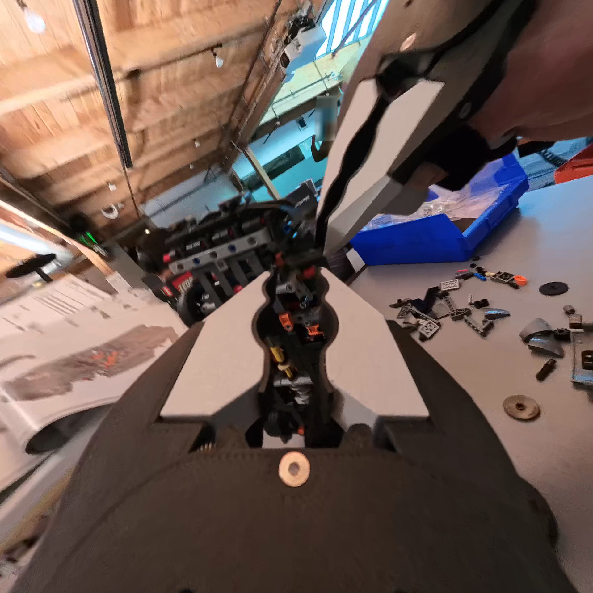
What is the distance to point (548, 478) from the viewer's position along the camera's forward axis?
0.579ft

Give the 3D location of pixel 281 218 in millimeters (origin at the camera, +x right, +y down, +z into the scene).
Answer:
(-10, -49, 155)

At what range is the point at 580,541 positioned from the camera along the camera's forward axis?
14.9cm

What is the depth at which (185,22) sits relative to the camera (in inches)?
119.13

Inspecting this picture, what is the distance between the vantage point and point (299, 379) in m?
0.22

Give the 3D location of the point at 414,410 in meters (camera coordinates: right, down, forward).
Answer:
(0.030, 0.029, 0.064)

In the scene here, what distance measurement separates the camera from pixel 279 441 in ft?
1.14

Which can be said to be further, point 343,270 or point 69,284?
point 343,270

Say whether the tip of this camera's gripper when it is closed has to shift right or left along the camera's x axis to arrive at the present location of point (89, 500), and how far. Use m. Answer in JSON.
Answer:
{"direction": "left", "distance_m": 0.040}

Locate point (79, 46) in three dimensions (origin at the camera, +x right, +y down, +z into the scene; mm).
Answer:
(-2232, -2576, 2563)

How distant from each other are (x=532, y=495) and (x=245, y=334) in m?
0.23

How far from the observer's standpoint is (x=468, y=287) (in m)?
0.38

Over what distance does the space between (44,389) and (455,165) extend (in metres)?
0.42

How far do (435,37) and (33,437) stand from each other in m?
0.44

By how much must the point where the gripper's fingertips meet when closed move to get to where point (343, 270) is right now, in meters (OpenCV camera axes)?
(0.123, -0.054, 0.503)

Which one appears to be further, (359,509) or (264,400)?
(264,400)

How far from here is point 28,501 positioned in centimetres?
23.5

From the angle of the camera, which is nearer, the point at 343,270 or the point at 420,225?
the point at 420,225

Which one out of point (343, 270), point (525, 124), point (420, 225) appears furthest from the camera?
point (343, 270)

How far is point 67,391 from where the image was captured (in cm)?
27.1

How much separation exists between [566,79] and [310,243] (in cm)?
14.3

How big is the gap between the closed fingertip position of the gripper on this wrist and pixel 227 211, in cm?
5.9

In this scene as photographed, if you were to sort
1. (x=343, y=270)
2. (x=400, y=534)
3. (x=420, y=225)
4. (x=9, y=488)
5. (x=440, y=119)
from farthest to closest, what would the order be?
(x=343, y=270), (x=420, y=225), (x=9, y=488), (x=440, y=119), (x=400, y=534)

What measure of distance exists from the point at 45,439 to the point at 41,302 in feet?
0.89

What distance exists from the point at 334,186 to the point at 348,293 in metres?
0.09

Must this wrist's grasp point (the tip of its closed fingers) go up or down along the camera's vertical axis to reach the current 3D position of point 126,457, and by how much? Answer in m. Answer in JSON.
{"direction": "down", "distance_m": 0.051}

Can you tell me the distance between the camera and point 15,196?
3223 mm
